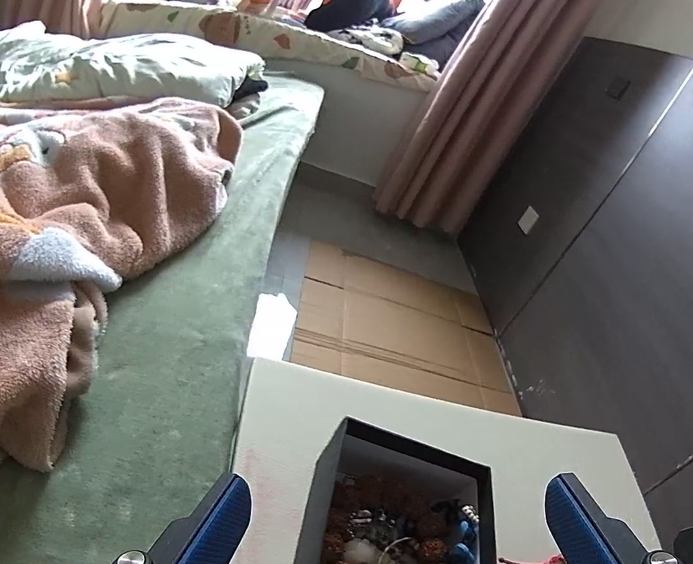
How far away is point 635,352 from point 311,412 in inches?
32.45

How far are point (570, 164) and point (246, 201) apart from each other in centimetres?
116.5

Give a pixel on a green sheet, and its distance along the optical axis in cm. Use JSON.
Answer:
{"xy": [165, 369], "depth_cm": 26.9}

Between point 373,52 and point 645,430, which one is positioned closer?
point 645,430

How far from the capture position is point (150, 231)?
1.119 ft

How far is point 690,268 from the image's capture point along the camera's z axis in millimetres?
650

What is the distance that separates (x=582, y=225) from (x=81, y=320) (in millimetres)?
1230

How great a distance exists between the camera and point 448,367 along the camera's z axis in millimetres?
1107

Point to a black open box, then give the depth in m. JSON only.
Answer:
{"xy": [321, 538], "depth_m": 0.155}

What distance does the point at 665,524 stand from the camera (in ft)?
1.582

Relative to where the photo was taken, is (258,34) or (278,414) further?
(258,34)

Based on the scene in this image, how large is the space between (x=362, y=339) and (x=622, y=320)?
0.688 m

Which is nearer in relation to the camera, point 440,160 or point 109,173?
point 109,173

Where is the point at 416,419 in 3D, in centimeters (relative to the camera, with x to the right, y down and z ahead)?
(5.8, 11.4, 31.8)

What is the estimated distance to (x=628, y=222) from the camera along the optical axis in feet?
2.874

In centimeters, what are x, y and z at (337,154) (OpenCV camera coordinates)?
(-5.0, -55.8, 169.2)

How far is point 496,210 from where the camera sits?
5.236 ft

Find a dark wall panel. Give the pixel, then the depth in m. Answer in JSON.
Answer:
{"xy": [686, 271], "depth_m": 0.659}

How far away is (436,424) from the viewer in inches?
12.64

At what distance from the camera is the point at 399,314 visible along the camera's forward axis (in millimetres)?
1228

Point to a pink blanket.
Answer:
(34, 225)
